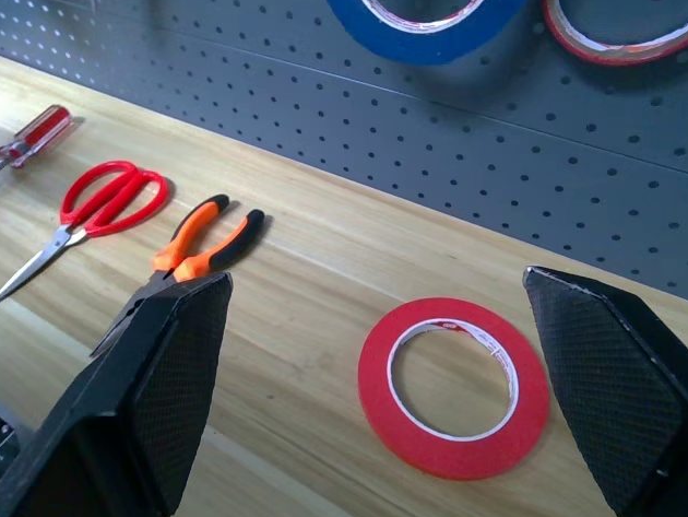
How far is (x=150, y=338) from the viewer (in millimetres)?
66

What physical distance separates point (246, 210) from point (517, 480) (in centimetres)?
28.6

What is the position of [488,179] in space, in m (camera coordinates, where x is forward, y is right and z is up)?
(0.349, 0.118, 0.064)

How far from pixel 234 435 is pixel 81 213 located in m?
0.245

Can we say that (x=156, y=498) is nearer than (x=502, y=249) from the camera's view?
Yes

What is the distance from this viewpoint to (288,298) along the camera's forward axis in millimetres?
319

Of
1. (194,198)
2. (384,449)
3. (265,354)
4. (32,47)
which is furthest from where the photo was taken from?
(32,47)

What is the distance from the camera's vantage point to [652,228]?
31.0cm

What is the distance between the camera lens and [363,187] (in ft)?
1.341

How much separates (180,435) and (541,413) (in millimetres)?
248

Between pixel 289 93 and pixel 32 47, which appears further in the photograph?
pixel 32 47

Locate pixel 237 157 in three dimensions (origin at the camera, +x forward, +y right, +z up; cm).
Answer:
(43.2, -10.7, 10.2)

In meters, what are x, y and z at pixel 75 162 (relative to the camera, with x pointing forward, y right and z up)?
(0.429, -0.272, 0.098)

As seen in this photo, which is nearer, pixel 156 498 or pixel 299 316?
pixel 156 498

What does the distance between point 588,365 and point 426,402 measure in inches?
8.06

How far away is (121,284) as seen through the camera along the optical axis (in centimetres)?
32.7

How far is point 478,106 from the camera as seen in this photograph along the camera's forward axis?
1.005ft

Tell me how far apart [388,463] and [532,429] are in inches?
3.49

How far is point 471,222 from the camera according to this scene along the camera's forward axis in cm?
38.8

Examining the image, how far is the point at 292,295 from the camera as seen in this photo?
32.0cm

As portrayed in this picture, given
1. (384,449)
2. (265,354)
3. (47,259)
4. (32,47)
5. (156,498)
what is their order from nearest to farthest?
(156,498)
(384,449)
(265,354)
(47,259)
(32,47)

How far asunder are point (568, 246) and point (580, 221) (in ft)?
0.091

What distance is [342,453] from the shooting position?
0.250 meters
